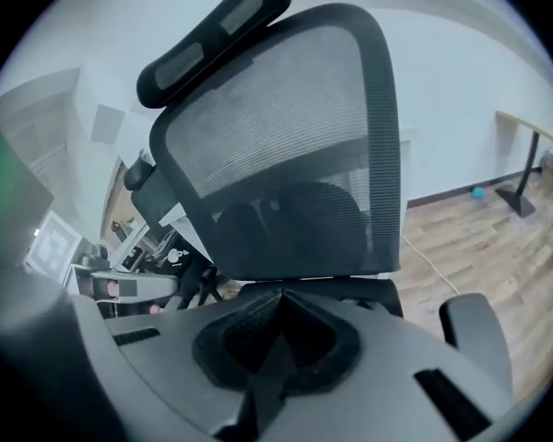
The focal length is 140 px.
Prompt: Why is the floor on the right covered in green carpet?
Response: The floor on the right isn't green carpet; it has a light wood-look surface.

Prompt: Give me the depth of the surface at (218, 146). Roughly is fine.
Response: 24 cm.

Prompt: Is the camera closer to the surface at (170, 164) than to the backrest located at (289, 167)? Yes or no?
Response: No.

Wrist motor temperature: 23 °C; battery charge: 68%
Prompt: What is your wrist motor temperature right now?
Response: It is 23 °C.

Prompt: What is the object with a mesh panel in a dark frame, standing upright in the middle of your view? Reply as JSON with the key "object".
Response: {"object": "office chair"}

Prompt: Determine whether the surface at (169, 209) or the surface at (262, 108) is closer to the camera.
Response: The surface at (262, 108).

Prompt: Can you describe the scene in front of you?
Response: You are in an indoor room with pale walls, and a mesh-backed office chair fills the middle of the view. A cluttered work area is off to the left, while a table on a dark stand and a small blue item on the floor are to the right. Your own gripper shows along the bottom of the image.

